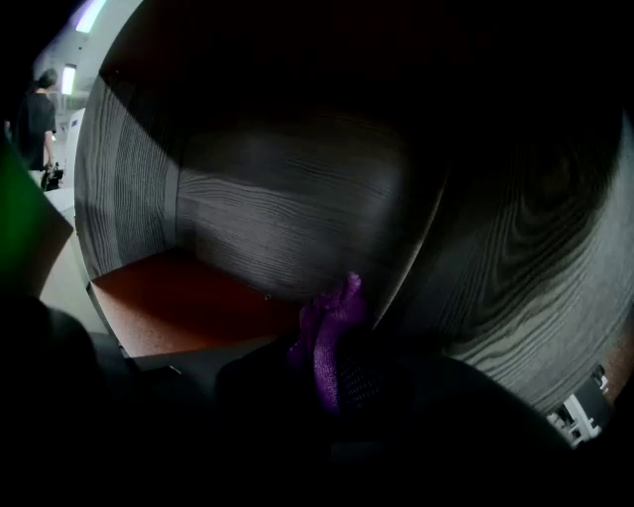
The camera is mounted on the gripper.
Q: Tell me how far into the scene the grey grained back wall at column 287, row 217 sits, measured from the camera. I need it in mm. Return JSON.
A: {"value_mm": 139}
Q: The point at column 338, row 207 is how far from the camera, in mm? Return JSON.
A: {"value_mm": 128}
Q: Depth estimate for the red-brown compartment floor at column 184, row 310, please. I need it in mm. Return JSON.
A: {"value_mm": 104}
